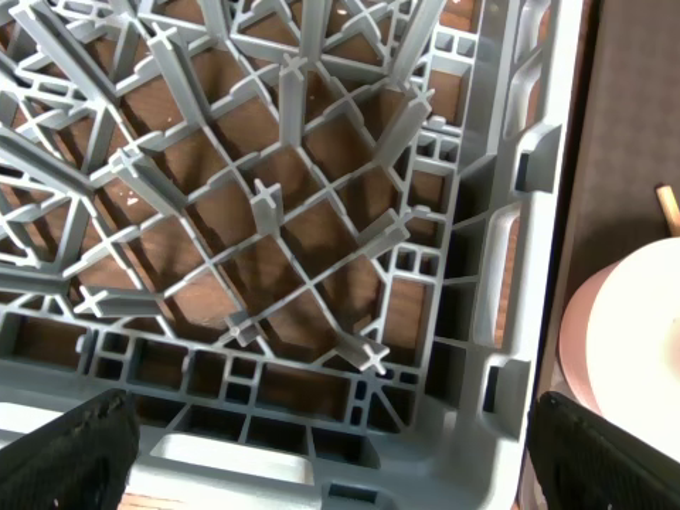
Relative to the camera, the point at <663, 329> sits at a depth of 21.8 cm.
The distance from the camera to the point at <448, 101> is 28.4 cm.
The depth of the point at <24, 95> is 24.5 cm.
